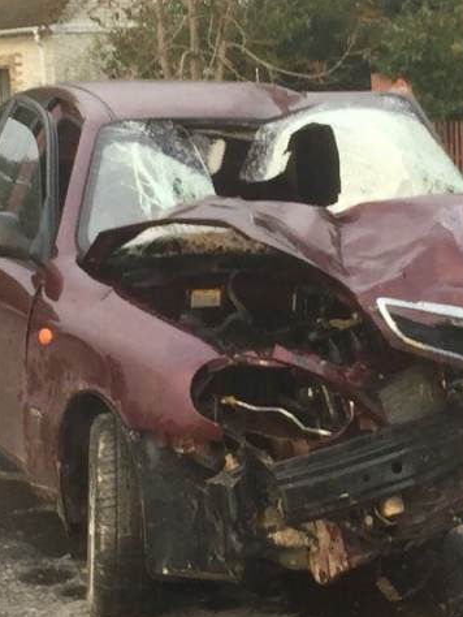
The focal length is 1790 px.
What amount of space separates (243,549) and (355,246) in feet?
3.39

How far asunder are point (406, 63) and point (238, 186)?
21.9 meters

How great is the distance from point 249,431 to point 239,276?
2.49ft

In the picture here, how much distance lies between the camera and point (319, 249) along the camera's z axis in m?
5.65

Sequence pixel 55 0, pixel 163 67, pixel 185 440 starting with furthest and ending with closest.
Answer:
pixel 55 0 → pixel 163 67 → pixel 185 440

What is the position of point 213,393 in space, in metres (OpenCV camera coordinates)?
(-0.05, 0.27, 5.59)

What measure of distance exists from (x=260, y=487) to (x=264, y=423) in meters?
0.20

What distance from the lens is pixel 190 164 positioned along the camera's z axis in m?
6.97

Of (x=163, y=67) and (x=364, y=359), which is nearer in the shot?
(x=364, y=359)

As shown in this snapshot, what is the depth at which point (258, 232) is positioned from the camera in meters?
5.61

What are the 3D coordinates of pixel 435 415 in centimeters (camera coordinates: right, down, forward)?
(64, 34, 561)

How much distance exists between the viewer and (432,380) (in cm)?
564

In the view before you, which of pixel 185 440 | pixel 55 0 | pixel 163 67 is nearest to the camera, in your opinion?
pixel 185 440

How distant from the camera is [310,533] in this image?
552 cm

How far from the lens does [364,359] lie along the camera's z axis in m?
5.58

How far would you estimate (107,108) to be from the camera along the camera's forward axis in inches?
277

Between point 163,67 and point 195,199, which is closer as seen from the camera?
point 195,199

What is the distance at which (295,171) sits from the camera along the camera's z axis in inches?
272

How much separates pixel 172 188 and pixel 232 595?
158 centimetres

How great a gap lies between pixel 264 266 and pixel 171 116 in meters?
1.28

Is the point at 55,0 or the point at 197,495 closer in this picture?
the point at 197,495

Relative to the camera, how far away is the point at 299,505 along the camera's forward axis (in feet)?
17.5

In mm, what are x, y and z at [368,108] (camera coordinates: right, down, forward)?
(572, -832, 7443)
